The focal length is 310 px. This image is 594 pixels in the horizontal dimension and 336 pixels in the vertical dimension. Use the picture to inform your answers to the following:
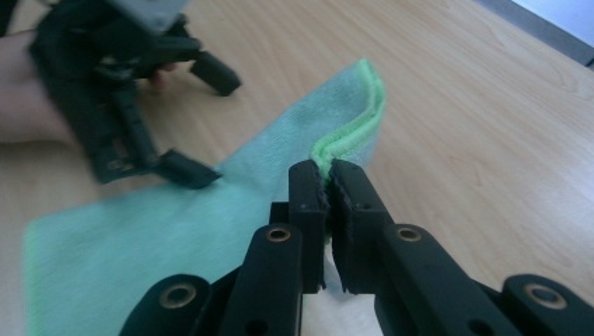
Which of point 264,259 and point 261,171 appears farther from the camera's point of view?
point 261,171

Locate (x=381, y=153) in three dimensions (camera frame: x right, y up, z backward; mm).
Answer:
(71, 13, -250)

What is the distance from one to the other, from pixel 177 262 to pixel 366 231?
0.517ft

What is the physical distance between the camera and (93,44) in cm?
16.4

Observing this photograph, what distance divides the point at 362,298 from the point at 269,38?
27.2cm

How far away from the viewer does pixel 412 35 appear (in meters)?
0.34

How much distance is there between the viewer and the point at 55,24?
0.15 m

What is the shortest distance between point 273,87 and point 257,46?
0.06m

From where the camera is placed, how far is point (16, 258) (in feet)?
0.64

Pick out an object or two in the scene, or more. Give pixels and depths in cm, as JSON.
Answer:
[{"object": "cloth", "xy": [175, 231], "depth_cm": 20.4}]

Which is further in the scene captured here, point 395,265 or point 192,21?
point 192,21

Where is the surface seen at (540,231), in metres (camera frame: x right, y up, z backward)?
(0.176, -0.045, -0.217)

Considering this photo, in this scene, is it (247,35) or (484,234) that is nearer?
(484,234)

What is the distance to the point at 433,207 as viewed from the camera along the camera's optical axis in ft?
0.74

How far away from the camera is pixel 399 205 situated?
0.22 m

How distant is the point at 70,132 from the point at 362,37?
28.7cm

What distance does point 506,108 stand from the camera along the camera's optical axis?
0.28 metres

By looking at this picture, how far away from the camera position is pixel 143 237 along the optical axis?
20.2 cm
